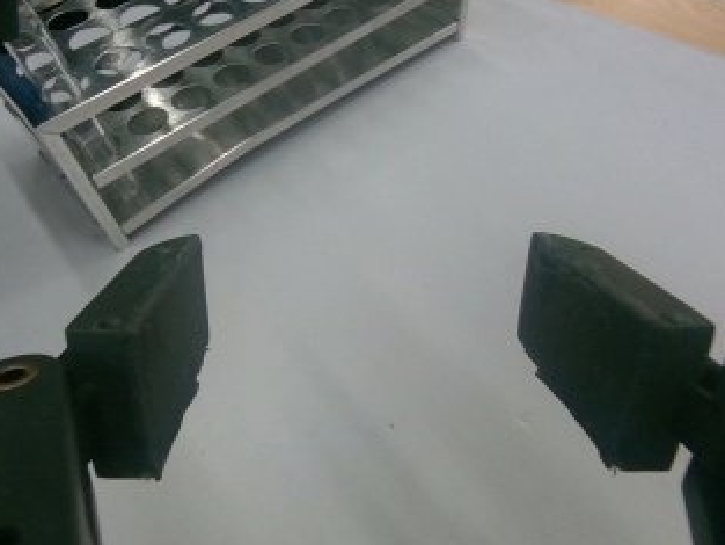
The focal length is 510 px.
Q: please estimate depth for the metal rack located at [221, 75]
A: 9 inches
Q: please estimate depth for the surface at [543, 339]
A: 4 inches
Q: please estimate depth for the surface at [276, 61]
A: 10 inches
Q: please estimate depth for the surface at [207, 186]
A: 10 inches
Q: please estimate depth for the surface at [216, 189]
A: 10 inches
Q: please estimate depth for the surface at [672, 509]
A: 6 inches
